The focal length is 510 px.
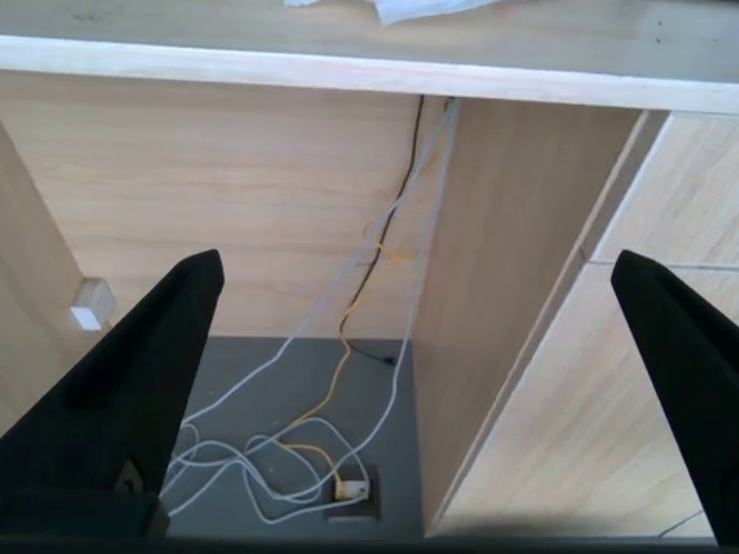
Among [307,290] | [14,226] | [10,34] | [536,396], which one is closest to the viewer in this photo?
[10,34]

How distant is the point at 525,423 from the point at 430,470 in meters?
0.487

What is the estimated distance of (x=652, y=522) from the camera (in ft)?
2.892

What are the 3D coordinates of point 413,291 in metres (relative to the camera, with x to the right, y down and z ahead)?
(0.106, 0.037, 1.227)

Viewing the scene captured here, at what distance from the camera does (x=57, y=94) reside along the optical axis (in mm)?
887

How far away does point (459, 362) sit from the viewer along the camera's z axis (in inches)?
31.86

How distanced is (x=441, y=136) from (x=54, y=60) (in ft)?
2.293

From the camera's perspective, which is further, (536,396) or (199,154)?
(199,154)

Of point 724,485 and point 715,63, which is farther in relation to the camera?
point 715,63

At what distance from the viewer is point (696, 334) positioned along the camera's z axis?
0.098 m

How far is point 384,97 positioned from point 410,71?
0.633 metres

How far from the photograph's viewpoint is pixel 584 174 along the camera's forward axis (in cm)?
40.0

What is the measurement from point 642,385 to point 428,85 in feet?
1.362

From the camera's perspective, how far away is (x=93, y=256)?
1.161 m

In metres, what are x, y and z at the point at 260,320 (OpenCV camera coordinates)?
(-0.273, 0.114, 1.325)

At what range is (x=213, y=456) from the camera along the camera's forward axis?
1175 mm

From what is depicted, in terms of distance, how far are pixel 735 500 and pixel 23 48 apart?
0.333 meters

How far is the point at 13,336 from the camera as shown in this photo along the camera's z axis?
0.964 m

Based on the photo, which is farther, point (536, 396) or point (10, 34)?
point (536, 396)

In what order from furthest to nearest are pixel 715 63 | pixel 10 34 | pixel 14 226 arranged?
pixel 14 226 > pixel 715 63 > pixel 10 34

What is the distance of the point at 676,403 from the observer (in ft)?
0.337

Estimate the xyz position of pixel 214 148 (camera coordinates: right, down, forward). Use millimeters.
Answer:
(-280, -232, 959)

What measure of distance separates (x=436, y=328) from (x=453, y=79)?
2.509ft
